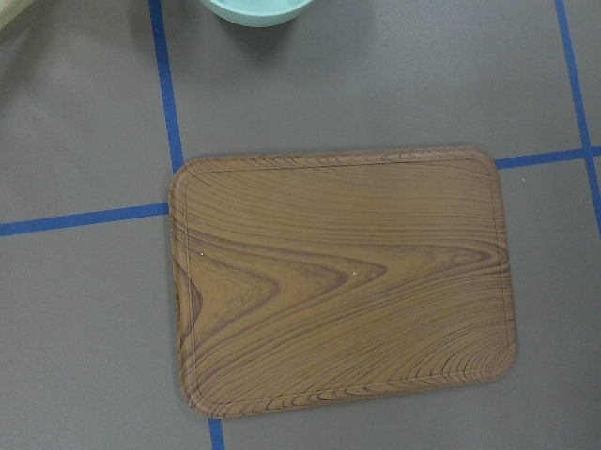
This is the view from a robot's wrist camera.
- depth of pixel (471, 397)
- Approx. 39.8 cm
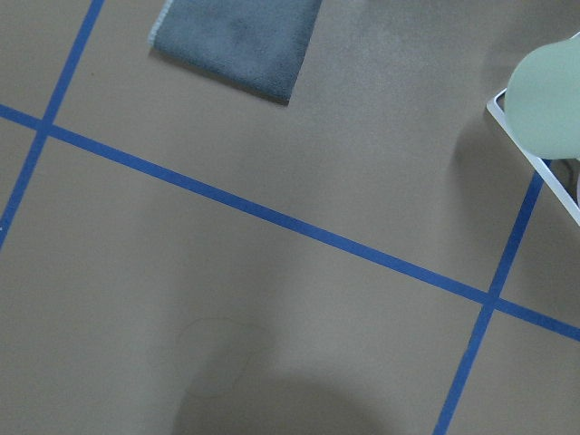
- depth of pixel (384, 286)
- Approx. 34.2 cm
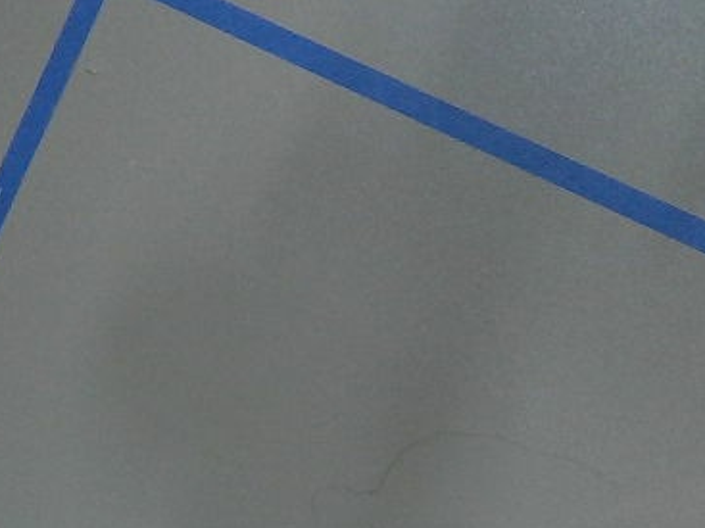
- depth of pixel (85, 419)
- Approx. 32.4 cm
